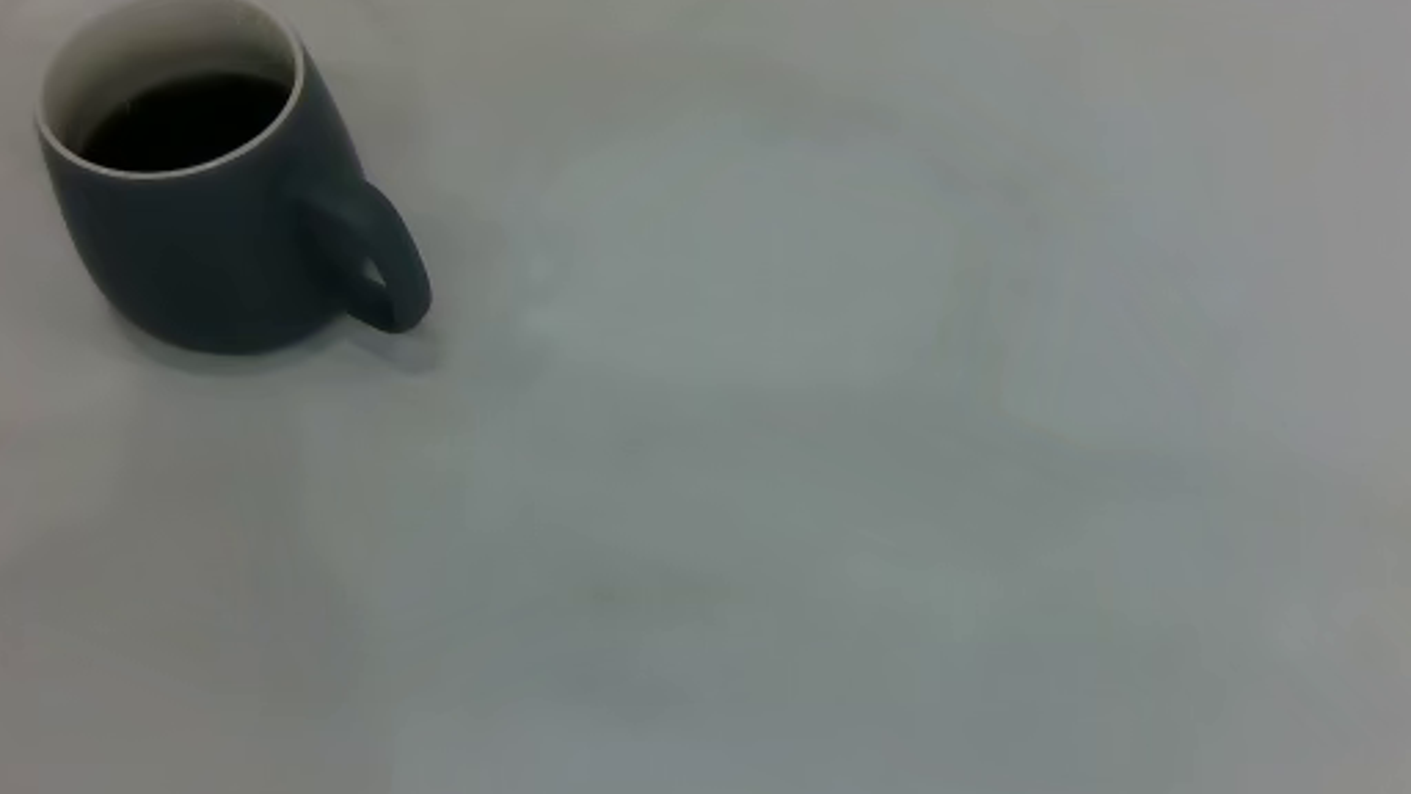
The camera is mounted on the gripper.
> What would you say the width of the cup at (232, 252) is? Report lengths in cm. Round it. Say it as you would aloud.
Ten centimetres.
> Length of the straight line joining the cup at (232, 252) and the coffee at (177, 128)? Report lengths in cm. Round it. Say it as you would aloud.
Seven centimetres.
